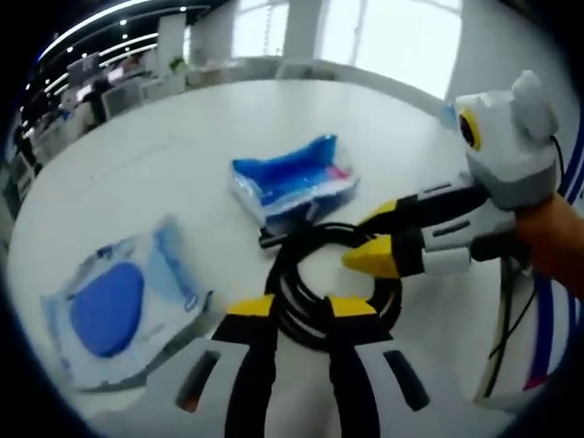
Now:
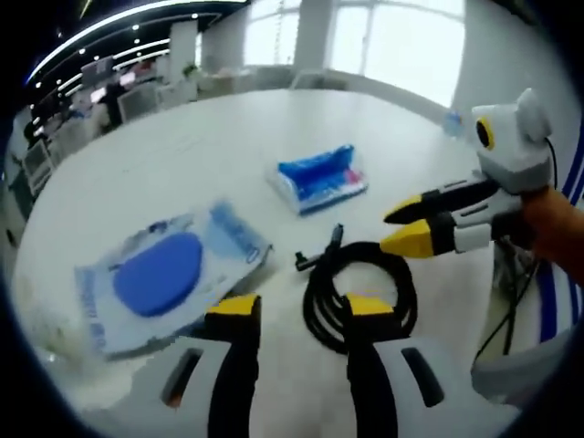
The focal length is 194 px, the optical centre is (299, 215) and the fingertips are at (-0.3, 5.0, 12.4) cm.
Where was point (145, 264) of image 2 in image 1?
[95, 296]
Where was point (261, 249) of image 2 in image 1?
[200, 296]
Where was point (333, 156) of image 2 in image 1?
[311, 149]
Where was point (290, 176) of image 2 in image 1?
[251, 176]
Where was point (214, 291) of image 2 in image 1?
[153, 341]
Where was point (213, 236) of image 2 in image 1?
[154, 268]
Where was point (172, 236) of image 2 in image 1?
[116, 265]
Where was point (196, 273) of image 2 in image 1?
[137, 314]
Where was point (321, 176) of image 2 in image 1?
[296, 174]
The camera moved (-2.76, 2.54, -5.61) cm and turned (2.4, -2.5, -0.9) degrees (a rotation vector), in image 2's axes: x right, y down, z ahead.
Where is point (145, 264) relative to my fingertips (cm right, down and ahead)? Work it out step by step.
In image 1: (95, 296)
Lens distortion: too large to triangulate
Depth by eye: about 14.2 cm
Right of the camera: about -15.2 cm
Down from the camera: about 4.8 cm
Offset = (right, down, depth) - fingertips = (-15.2, 4.8, 14.2) - (-0.3, 5.0, 12.4) = (-14.9, -0.2, 1.8) cm
If I closed now, would that point be between the fingertips? no
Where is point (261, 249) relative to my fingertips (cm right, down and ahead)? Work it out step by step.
In image 1: (200, 296)
Lens distortion: too large to triangulate
Depth by eye: about 16.0 cm
Right of the camera = (x - centre x) * depth / focal length = (261 - 299) * 16.0 / 194 = -3.1 cm
Down from the camera = (y - centre y) * depth / focal length = (249 - 215) * 16.0 / 194 = 2.8 cm
Offset = (right, down, depth) - fingertips = (-3.1, 2.8, 16.0) - (-0.3, 5.0, 12.4) = (-2.8, -2.2, 3.6) cm
If I closed now, would that point be between the fingertips? no
